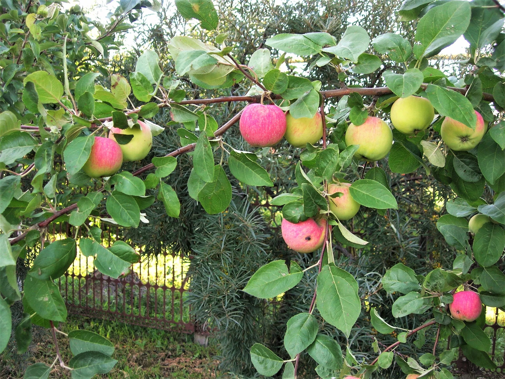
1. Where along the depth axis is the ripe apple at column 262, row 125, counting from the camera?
874 mm.
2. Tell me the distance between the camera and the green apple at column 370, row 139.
881 mm.
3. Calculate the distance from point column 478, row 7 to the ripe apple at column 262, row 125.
358 mm.
